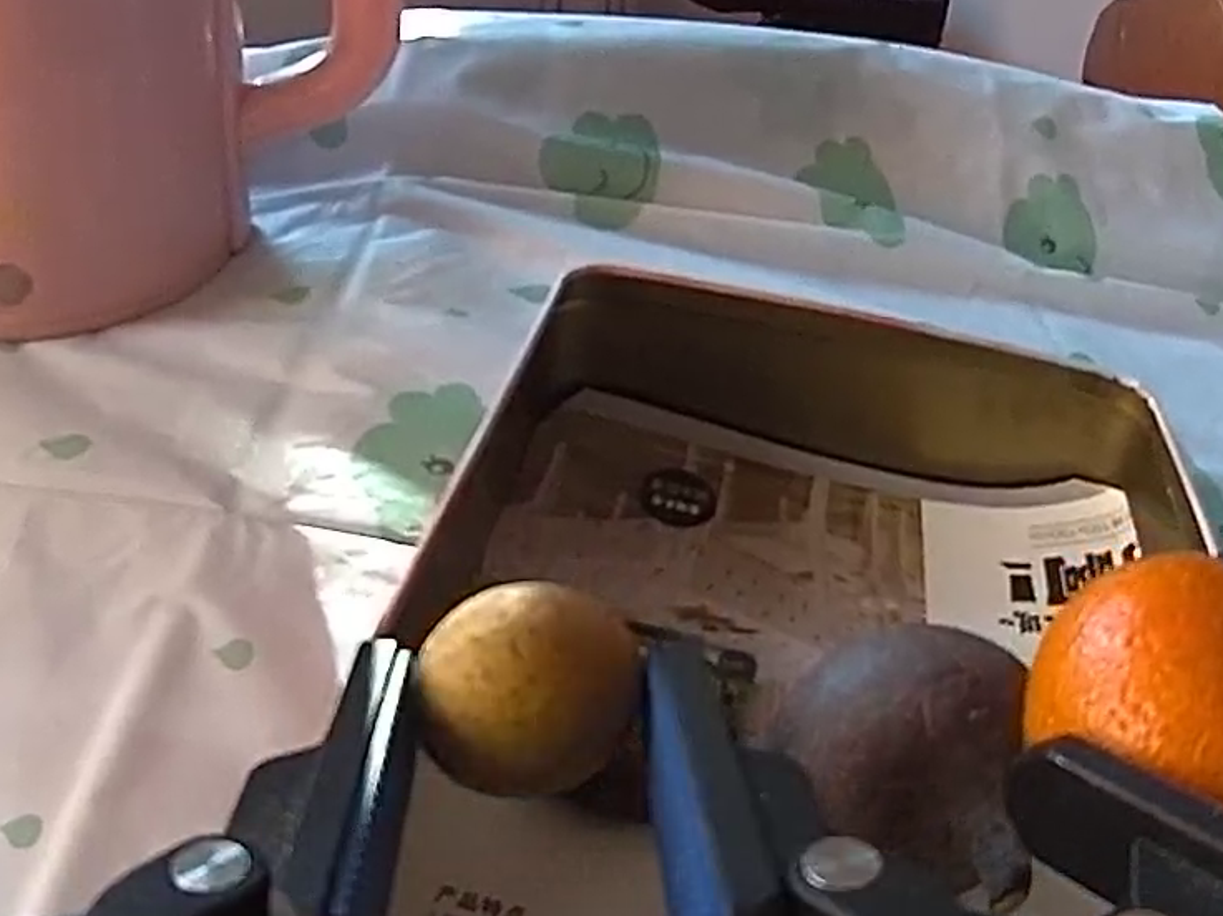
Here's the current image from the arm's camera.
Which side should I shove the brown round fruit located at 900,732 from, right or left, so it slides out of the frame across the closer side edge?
left
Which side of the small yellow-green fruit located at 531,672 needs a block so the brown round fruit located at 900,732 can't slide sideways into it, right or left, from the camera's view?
right
